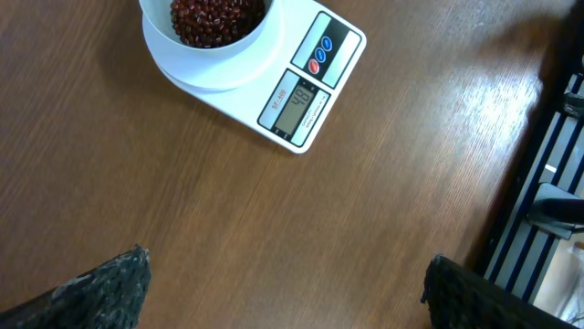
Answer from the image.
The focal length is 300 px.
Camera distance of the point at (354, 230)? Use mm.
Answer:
330 millimetres
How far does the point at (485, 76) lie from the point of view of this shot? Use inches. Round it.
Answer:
14 inches
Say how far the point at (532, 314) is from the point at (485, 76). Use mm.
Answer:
359 millimetres
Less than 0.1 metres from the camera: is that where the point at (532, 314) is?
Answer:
yes
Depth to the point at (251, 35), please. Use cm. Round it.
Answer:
25 centimetres
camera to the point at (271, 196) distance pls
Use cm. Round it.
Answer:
33 centimetres
